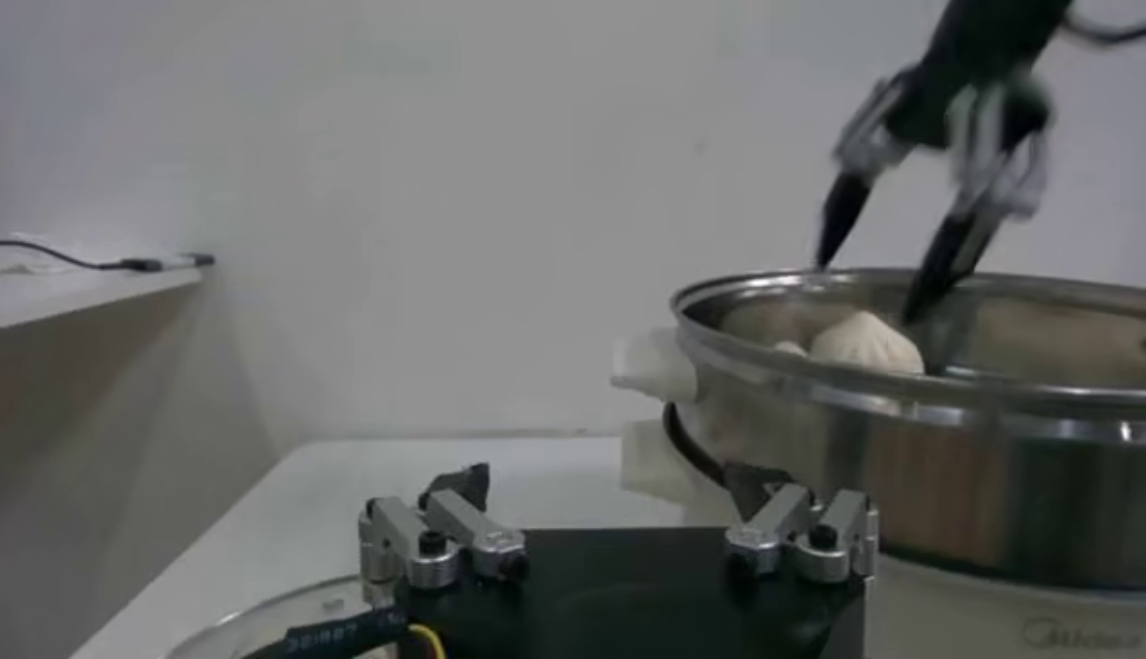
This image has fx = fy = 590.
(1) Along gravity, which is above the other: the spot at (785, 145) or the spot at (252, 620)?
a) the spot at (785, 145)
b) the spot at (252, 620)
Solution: a
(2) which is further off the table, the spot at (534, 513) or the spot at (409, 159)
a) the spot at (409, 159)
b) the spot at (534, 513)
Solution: a
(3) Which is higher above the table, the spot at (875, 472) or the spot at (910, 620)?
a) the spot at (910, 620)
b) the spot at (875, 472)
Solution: b
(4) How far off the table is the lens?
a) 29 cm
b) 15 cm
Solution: a
